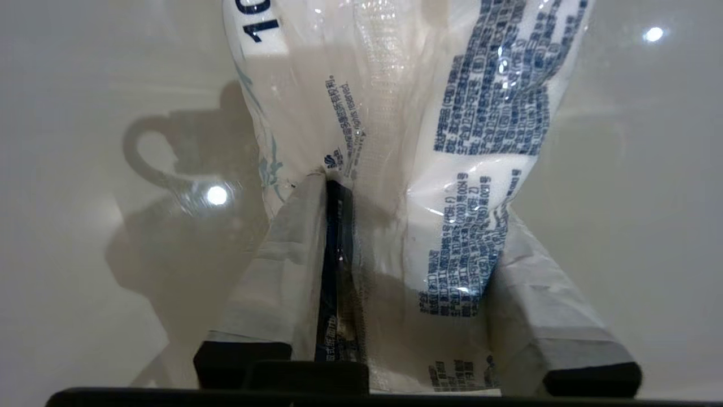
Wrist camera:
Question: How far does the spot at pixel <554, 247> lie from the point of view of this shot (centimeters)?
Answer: 36.8 cm

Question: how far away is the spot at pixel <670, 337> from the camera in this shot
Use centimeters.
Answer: 39.9 cm

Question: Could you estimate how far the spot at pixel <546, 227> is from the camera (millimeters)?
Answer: 362 mm

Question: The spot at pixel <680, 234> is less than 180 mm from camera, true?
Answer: no

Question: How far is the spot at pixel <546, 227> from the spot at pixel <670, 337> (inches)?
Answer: 7.9 in

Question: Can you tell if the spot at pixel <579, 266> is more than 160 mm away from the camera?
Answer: yes

